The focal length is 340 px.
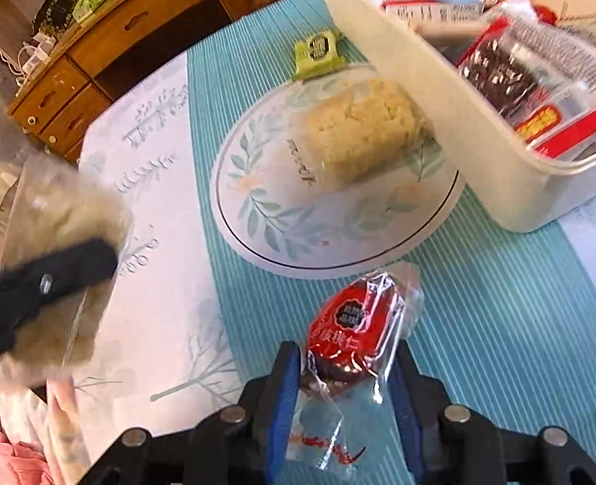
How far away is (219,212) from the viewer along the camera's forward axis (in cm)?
25.9

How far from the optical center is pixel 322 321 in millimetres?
111

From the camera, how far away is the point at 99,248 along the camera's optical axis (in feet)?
0.398

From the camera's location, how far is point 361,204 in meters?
0.217

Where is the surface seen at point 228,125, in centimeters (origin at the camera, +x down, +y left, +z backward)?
(-11.0, 6.7, -29.9)

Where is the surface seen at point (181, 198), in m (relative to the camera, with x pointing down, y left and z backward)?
(-0.039, 0.104, -0.283)

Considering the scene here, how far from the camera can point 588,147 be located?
11.5 cm

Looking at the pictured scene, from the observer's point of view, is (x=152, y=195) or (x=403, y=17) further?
(x=152, y=195)

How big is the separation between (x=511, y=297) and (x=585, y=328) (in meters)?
0.054

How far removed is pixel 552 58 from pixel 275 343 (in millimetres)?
242

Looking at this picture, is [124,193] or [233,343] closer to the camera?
[233,343]

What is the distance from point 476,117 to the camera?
0.125 m

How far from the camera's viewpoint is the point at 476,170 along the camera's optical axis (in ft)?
0.533

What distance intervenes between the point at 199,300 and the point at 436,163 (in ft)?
0.632

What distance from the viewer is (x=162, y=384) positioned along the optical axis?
22.2 centimetres

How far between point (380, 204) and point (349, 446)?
0.509 ft

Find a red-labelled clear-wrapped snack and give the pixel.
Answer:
(355,334)
